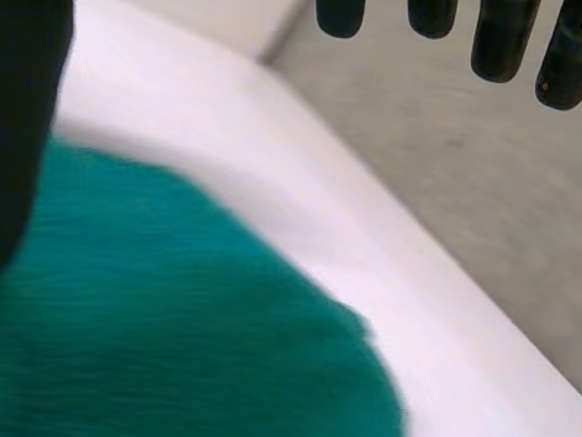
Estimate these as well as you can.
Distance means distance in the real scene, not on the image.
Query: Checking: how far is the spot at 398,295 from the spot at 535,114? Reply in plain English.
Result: The vector from the spot at 398,295 to the spot at 535,114 has a length of 283 mm.
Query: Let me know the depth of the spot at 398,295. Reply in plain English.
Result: The spot at 398,295 is at a depth of 490 mm.
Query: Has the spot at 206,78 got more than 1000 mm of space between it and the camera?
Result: no
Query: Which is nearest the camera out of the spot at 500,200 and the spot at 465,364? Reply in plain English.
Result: Between the spot at 500,200 and the spot at 465,364, the one more in the foreground is the spot at 465,364.
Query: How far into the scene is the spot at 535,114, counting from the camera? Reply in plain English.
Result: From the lens, the spot at 535,114 is about 619 mm away.
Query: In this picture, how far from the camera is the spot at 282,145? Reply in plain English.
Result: The camera sees the spot at 282,145 at a depth of 635 mm.
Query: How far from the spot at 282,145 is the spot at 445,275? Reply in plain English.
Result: The spot at 282,145 lies at a distance from the spot at 445,275 of about 224 mm.
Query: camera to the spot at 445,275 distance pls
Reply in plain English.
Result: The depth of the spot at 445,275 is 600 mm.
